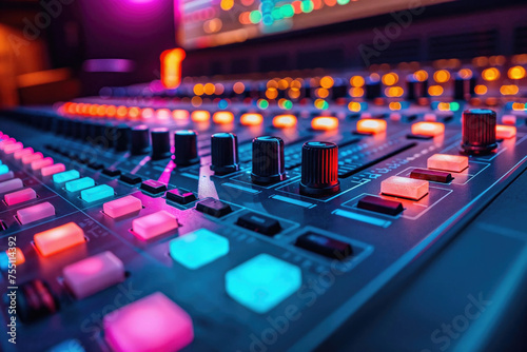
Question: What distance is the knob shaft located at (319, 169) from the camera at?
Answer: 15.4 centimetres

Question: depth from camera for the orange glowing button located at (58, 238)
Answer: 12.9 centimetres

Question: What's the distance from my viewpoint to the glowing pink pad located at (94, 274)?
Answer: 11.0 centimetres

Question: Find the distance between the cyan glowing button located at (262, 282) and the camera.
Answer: 10.4 centimetres

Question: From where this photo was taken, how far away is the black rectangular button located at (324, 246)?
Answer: 11.7 centimetres

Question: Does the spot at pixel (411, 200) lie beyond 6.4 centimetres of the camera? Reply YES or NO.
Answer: YES

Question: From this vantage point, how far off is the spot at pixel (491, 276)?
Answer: 11.2 centimetres

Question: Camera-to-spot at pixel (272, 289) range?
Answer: 10.2 centimetres

